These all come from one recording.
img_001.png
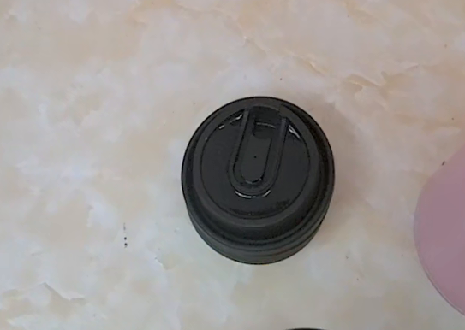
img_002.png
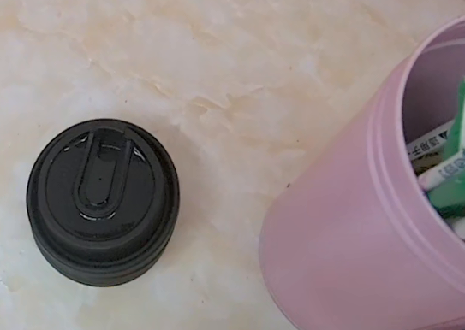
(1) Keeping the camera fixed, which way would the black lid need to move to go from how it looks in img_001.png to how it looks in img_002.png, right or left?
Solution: left
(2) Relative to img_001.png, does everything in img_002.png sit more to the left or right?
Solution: left
